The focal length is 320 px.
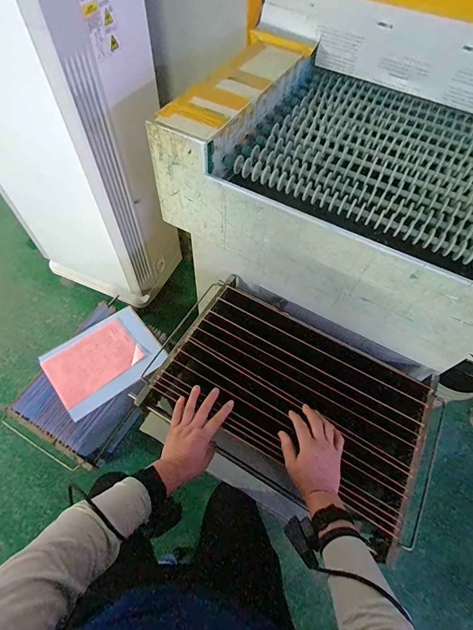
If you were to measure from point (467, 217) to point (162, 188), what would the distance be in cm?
71.4

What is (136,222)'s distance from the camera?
139.0 cm

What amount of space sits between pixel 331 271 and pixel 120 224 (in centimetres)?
94.1

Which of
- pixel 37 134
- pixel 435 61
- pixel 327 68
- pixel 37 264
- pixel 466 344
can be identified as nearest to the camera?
pixel 466 344

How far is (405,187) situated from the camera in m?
0.75

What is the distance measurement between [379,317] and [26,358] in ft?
5.54

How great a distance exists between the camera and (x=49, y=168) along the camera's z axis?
62.76 inches

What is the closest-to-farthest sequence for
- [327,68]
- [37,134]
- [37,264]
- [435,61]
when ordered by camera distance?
[435,61] → [327,68] → [37,134] → [37,264]

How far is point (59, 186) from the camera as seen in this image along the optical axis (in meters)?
1.66

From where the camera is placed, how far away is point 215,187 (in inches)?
28.81

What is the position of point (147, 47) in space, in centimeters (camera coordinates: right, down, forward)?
(-28.1, -84.8, 102.6)

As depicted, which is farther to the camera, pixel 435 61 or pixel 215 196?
pixel 435 61

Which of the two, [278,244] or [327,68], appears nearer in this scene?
[278,244]

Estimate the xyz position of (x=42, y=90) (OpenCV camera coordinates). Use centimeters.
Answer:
(-77.2, -89.5, 128.8)

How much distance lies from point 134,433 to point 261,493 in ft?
2.62

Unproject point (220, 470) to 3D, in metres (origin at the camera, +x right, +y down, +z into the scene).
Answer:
(-0.046, 0.440, 0.913)

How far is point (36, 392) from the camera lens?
47.11 inches

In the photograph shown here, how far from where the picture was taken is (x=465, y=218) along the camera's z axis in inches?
27.90

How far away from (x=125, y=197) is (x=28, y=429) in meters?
0.92

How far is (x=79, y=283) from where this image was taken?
6.232ft

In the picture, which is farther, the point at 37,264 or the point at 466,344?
the point at 37,264

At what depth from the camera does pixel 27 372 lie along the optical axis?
5.351ft

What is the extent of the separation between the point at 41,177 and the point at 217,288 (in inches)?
51.50
